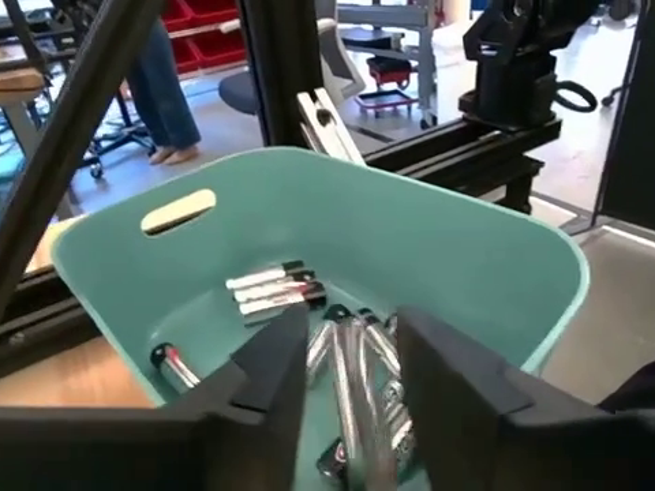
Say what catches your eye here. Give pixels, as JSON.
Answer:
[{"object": "batteries", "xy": [344, 360]}]

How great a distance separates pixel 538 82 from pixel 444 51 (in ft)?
6.789

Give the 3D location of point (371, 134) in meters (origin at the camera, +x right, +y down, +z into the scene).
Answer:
(0.256, -0.647, 2.587)

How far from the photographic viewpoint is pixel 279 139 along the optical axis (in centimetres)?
27.6

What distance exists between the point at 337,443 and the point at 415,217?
110 millimetres

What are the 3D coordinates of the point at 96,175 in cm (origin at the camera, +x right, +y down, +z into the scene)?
(-137.6, -41.8, 257.6)

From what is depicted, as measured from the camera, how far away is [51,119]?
0.677 feet

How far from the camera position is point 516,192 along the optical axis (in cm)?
41.8

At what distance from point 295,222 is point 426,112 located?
237.5 centimetres

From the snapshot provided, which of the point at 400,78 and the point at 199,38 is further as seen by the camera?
the point at 199,38

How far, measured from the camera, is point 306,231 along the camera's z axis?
0.275 metres

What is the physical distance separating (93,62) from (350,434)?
0.202m

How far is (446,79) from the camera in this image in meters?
2.292

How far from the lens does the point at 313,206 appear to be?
264 mm

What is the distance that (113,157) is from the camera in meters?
2.809

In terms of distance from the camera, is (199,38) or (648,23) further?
(199,38)

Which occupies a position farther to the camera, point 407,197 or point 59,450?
point 407,197

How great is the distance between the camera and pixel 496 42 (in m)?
0.381
